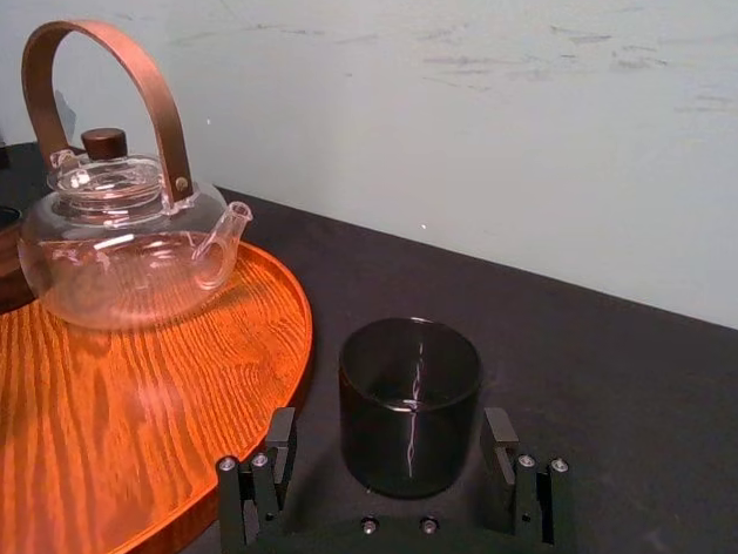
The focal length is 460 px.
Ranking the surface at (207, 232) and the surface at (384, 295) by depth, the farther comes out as the surface at (384, 295).
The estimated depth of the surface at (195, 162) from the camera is sixty centimetres.
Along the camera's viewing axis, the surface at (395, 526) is twelve centimetres out.
